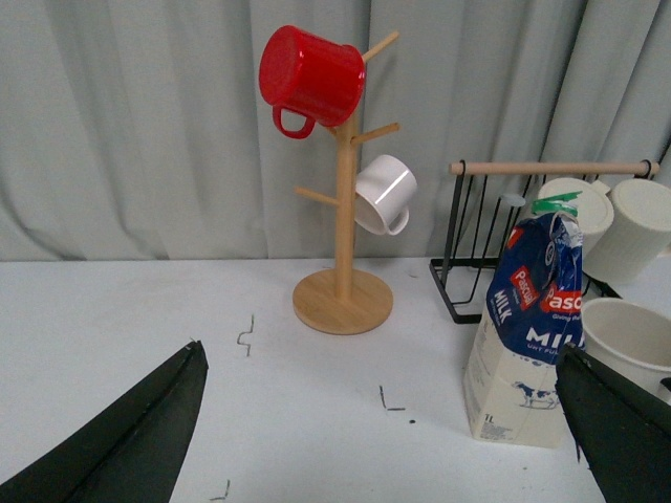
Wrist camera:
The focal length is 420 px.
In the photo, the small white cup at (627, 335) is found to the right of the gripper.
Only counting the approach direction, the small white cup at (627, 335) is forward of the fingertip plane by 9 inches.
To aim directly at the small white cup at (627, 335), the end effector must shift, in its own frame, down.
